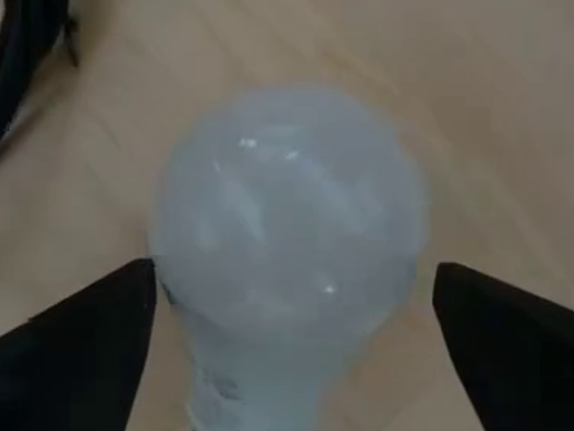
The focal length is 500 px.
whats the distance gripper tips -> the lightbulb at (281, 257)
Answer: 0.2 inches
